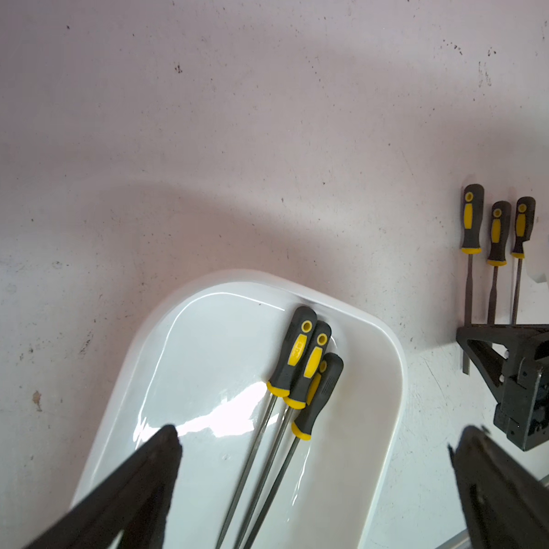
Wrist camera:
what depth is the boxed files at x=306, y=366 at
Tell me briefly. The depth is 0.223 meters.
How much lateral travel brings the tool tip in line with the boxed files at x=306, y=366? Tell me briefly. It comes to 0.008 meters to the left.
